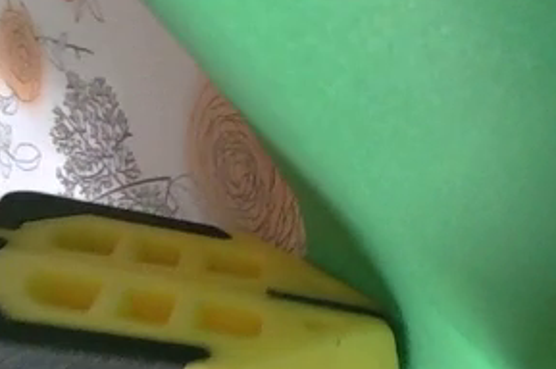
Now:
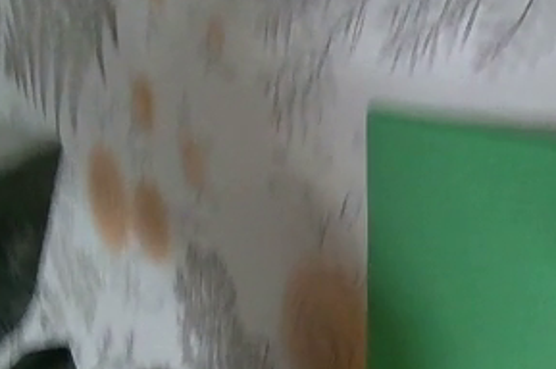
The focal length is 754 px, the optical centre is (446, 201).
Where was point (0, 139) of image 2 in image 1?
out of view
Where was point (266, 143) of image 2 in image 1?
out of view
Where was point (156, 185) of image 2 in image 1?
[25, 9]
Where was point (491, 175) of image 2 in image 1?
out of view
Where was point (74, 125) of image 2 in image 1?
out of view
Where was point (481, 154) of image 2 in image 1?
out of view
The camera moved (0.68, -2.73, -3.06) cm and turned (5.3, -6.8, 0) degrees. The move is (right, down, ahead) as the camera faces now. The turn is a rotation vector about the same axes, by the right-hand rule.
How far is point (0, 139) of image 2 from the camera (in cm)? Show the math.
In image 1: out of view, so can't triangulate
Depth ≈ 13.1 cm
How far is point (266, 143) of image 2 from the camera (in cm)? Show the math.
In image 1: out of view, so can't triangulate
Depth ≈ 19.3 cm
